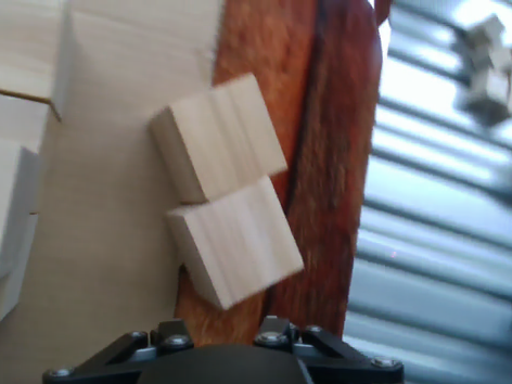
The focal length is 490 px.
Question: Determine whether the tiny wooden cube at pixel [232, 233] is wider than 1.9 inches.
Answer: Yes

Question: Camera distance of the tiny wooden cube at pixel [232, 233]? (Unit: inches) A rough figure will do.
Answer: 11 inches

